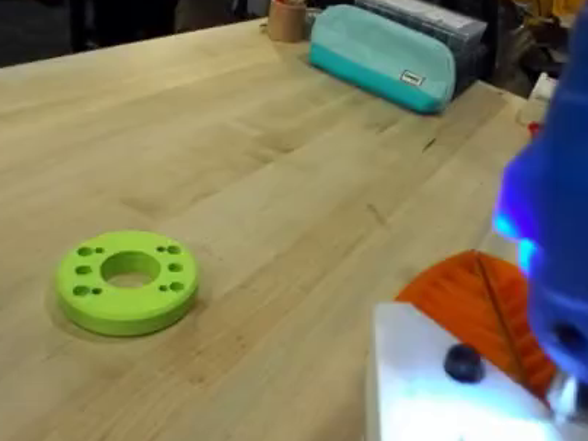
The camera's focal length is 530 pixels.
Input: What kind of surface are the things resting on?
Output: A light wooden tabletop
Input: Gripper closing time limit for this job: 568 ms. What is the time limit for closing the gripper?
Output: The gripper closing time limit is 568 ms.
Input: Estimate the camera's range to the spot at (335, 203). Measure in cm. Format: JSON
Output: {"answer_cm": 49.3}
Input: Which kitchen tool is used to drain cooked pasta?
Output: A colander
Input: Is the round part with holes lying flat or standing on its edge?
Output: Lying flat
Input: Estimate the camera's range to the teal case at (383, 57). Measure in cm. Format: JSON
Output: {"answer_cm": 69.6}
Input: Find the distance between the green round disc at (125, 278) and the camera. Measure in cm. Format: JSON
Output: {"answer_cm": 37.2}
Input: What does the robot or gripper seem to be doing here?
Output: Possibly picking up a green ring-shaped part
